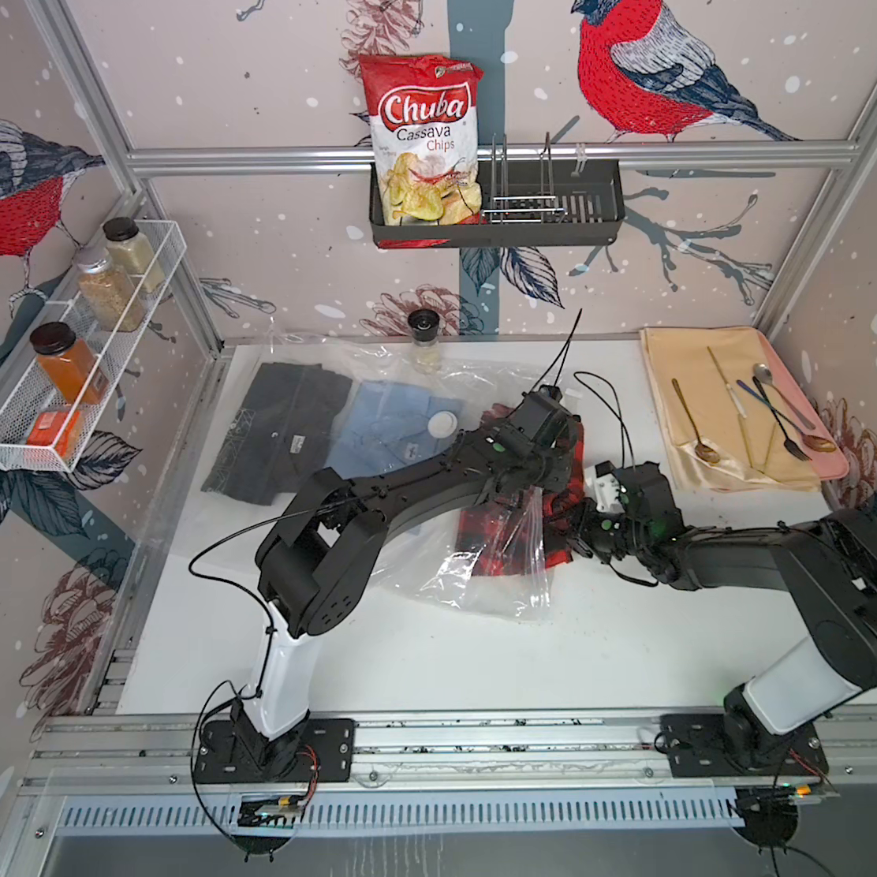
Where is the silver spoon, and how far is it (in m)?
(763, 374), 1.154 m
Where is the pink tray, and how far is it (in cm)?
(829, 459), 102.4 cm
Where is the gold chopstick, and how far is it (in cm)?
(736, 398), 112.3 cm
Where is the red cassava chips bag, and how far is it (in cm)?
(423, 110), 83.0 cm
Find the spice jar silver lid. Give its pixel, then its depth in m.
(111, 301), 0.775 m
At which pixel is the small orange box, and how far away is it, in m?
(46, 430), 0.679 m
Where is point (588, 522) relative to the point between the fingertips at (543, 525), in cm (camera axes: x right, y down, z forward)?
5.2, -2.6, -8.9
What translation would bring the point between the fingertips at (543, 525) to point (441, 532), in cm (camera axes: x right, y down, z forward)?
-16.6, 1.8, 2.7
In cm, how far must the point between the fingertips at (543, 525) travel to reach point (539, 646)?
17.8
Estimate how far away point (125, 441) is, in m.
0.98
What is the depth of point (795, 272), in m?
1.13
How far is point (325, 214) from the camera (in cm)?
107.9
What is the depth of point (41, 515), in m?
0.78
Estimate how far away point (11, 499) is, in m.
0.73
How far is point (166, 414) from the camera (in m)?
1.18
